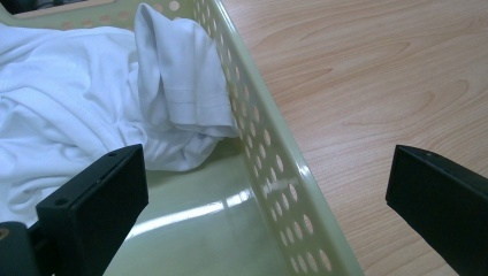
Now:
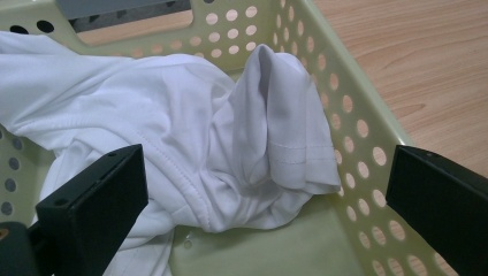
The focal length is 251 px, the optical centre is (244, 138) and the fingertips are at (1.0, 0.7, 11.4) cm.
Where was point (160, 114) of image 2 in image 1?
[82, 74]
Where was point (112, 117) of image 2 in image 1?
[39, 79]
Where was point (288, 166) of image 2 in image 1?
[177, 105]
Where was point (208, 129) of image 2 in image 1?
[124, 86]
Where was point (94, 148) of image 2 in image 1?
[20, 103]
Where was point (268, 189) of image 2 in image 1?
[179, 135]
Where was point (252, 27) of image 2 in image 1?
[174, 2]
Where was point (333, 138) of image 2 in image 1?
[230, 89]
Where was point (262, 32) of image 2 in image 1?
[185, 8]
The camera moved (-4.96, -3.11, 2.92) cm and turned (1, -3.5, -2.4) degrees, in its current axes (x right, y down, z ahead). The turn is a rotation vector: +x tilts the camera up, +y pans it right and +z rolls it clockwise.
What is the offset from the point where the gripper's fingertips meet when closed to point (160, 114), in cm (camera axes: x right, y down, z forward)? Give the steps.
Same point in image 1: (82, 74)
Lens distortion: small
Corrected for the turn = (82, 74) rotated by (-1, 3.5, 2.4) degrees = (106, 75)
Parallax in x = 106 - 160 = -54 px
Pixels from centre = 106 - 244 = -138 px
Depth = (focal length * move right - pixels from centre * move ahead) / parallax = (251 * (-4.96) - (-138) * 2.92) / (-54) = (-1244.96 - (-402.96)) / (-54) = -842 / (-54) = 15.6 cm
Right of the camera = (x - centre x) * depth / focal length = (160 - 244) * 15.6 / 251 = -5.2 cm
Down from the camera = (y - centre y) * depth / focal length = (114 - 138) * 15.6 / 251 = -1.5 cm
From the fingertips = (right, down, depth) - fingertips = (-5.2, -1.5, 15.6) - (1.0, 0.7, 11.4) = (-6.2, -2.2, 4.2) cm
Would closing now pinch that exact spot? no
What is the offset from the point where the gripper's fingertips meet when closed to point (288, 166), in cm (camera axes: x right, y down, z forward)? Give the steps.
Same point in image 1: (177, 105)
Lens distortion: small
Corrected for the turn = (177, 105) rotated by (-1, 3.5, 2.4) degrees = (195, 107)
Parallax in x = 195 - 288 = -93 px
Pixels from centre = 195 - 244 = -49 px
Depth = (focal length * move right - pixels from centre * move ahead) / parallax = (251 * (-4.96) - (-49) * 2.92) / (-93) = (-1244.96 - (-143.08)) / (-93) = -1101.88 / (-93) = 11.8 cm
Right of the camera = (x - centre x) * depth / focal length = (288 - 244) * 11.8 / 251 = 2.1 cm
Down from the camera = (y - centre y) * depth / focal length = (166 - 138) * 11.8 / 251 = 1.3 cm
From the fingertips = (right, down, depth) - fingertips = (2.1, 1.3, 11.8) - (1.0, 0.7, 11.4) = (1.1, 0.6, 0.4) cm
Would closing now pinch that exact spot? yes
